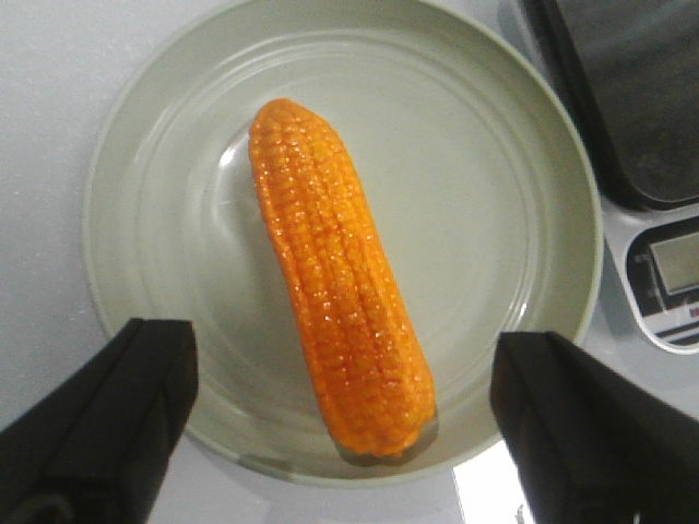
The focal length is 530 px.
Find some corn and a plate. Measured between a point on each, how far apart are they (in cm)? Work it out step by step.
Corn: pixel (369, 373), depth ≈ 17.7 cm
Plate: pixel (466, 152), depth ≈ 23.9 cm
Offset across the image ≈ 9.5 cm
Depth offset = 23.9 - 17.7 = 6.2 cm
Total distance = sqrt(offset across the image^2 + depth offset^2) = sqrt(9.5^2 + 6.2^2) = 11.3 cm
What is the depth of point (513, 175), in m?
0.234
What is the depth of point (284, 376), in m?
0.207
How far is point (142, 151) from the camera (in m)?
0.211
